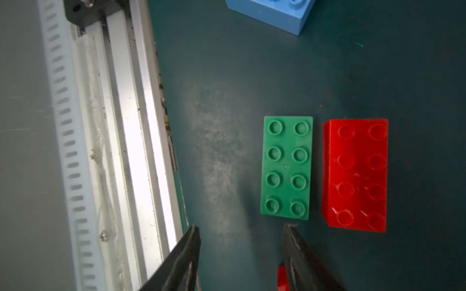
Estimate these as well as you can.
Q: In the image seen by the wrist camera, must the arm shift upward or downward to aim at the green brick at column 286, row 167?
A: Up.
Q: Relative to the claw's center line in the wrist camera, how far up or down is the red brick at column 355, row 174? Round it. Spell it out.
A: Up by three centimetres.
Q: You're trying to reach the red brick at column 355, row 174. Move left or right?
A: Right.
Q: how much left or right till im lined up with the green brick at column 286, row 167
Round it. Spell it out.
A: Right by three centimetres.
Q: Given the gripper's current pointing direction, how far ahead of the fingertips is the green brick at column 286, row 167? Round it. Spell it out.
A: Three centimetres.
